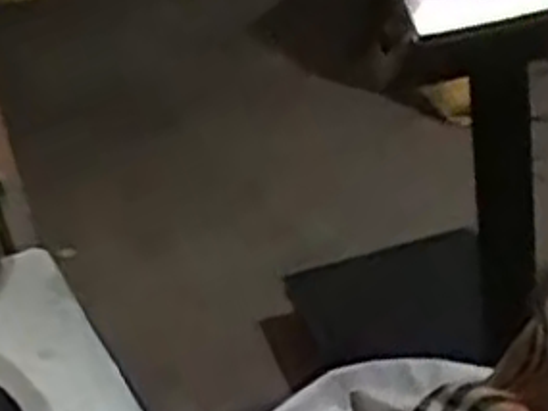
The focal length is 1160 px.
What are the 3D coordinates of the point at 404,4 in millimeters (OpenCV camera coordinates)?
(119, -183, 1056)

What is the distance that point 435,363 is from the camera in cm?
86.8

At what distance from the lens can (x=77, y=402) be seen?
50.3 centimetres

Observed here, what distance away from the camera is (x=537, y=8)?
1.088m

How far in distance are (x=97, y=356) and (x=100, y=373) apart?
0.047 ft

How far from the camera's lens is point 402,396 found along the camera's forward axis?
904 mm

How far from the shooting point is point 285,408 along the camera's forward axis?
2.879 ft

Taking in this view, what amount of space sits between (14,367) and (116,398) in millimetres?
55

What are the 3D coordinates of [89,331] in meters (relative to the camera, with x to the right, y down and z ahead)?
(-0.088, 0.060, 0.551)

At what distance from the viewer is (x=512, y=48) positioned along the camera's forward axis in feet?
3.623

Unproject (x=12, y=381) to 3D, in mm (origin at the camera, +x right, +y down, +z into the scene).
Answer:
(-116, 78, 512)

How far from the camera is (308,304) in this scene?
1746mm

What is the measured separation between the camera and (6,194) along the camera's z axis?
24.27 inches

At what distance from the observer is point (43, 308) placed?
0.575 metres
